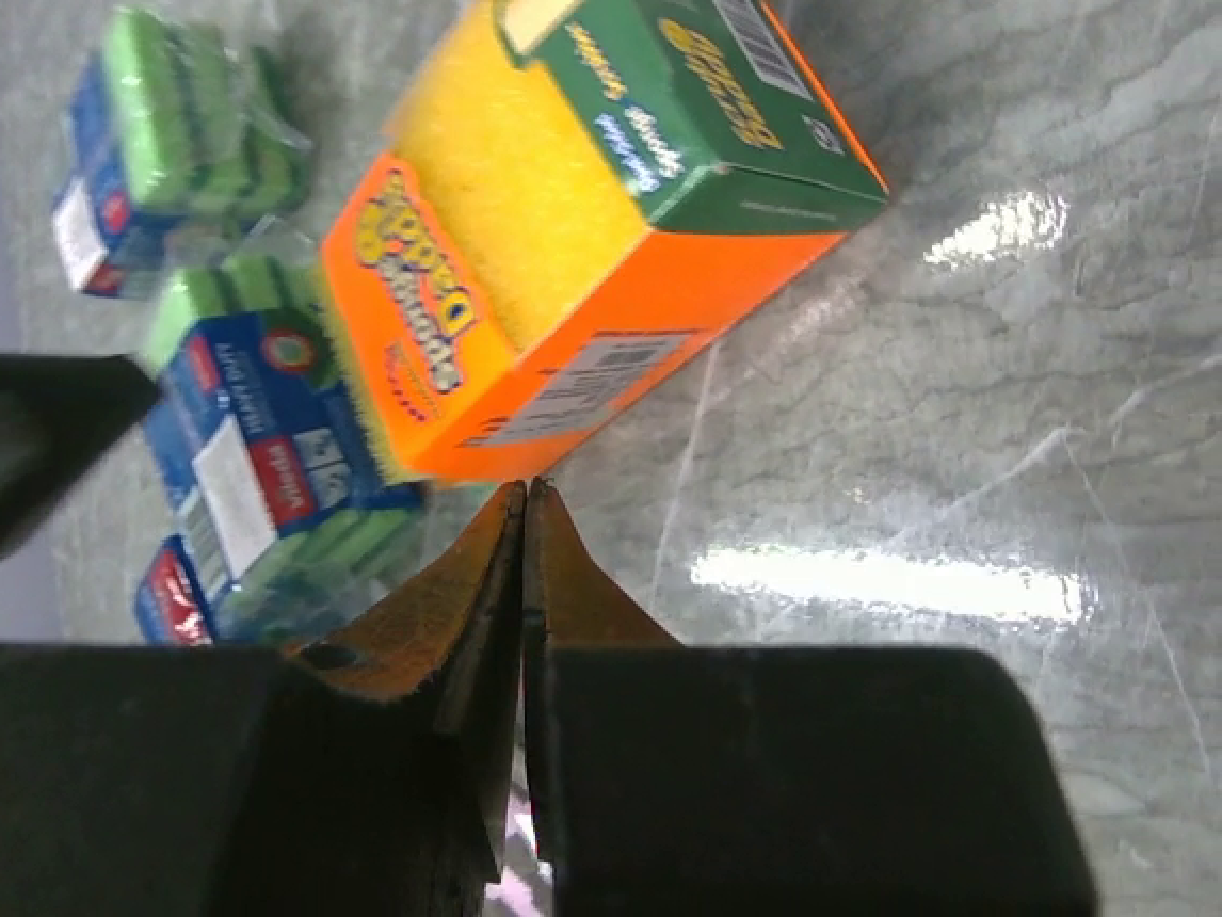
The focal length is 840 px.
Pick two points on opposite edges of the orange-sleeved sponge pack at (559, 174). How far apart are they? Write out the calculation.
Actual size ≈ 13.6 cm
Edge pixels: (337, 346), (771, 11)
Apparent size = √((771 - 337)² + (346 - 11)²) = 548 px
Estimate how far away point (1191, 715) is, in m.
0.16
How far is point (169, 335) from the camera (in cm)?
31.9
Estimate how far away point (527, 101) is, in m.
0.17
